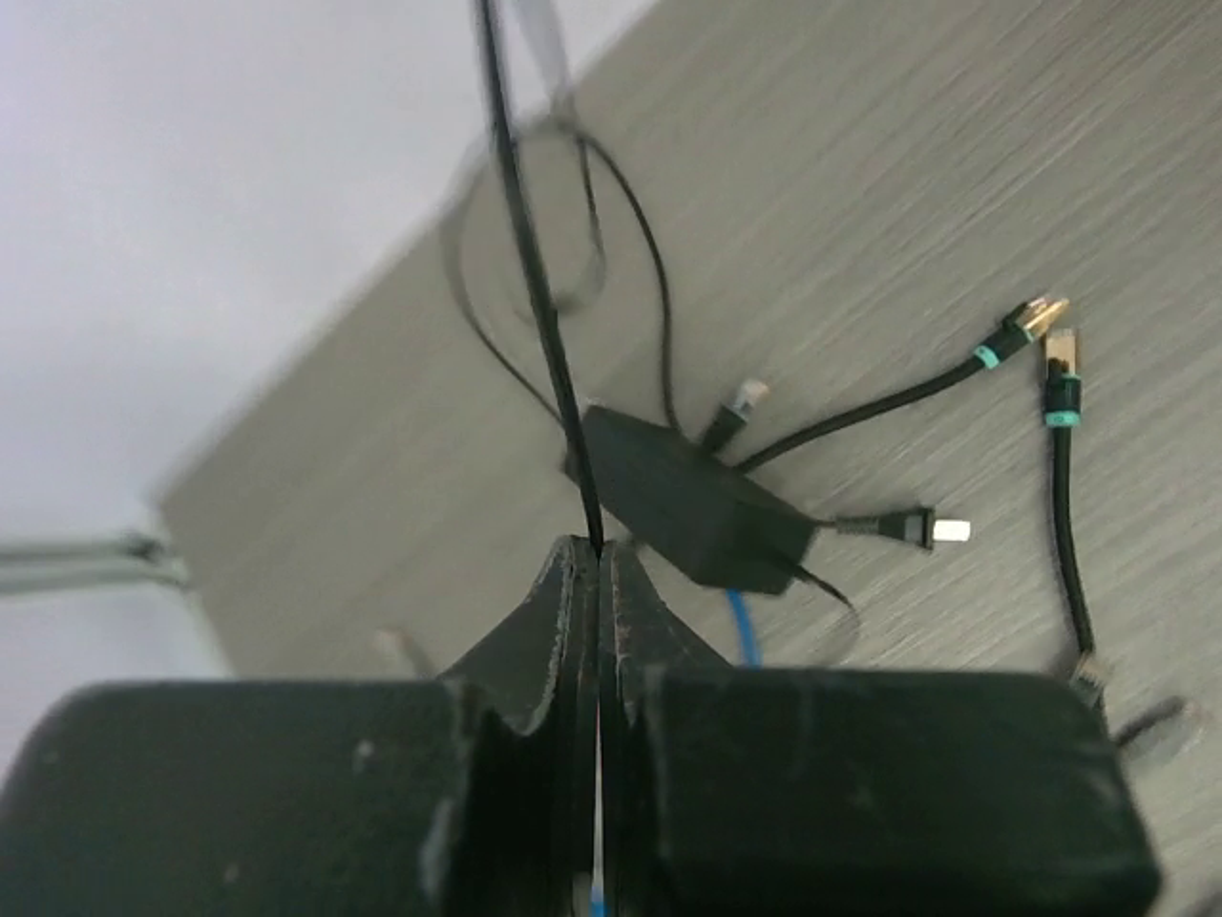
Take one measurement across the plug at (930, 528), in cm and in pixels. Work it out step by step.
Real size ≈ 4.7 cm
Endpoints: (862, 515), (969, 536)
Size in the image = √((969 - 862)² + (536 - 515)²) = 109 px
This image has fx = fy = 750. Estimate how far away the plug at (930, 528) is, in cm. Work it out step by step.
Distance from the camera = focal length · real size / size in the image = 750 · 4.7 / 109 = 32.3 cm
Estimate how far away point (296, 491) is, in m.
0.464
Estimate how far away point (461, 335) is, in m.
0.426
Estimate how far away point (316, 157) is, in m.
0.372
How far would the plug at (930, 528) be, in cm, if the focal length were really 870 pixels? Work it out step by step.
Distance from the camera = focal length · real size / size in the image = 870 · 4.7 / 109 = 37.5 cm
